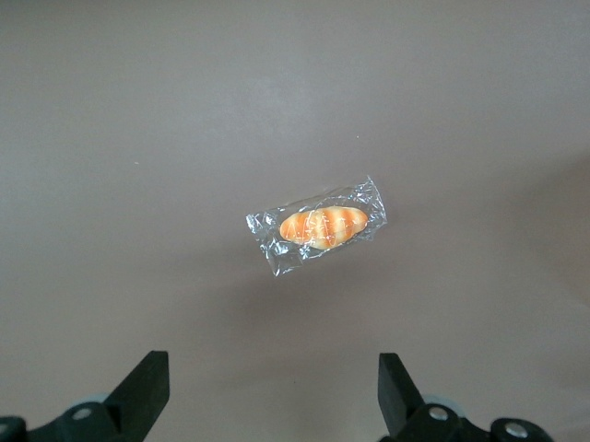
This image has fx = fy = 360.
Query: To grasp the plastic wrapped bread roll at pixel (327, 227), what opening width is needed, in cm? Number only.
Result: 6.4
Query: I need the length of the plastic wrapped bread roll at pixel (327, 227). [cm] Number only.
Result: 13.2
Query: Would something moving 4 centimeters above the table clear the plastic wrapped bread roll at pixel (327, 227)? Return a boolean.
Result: True
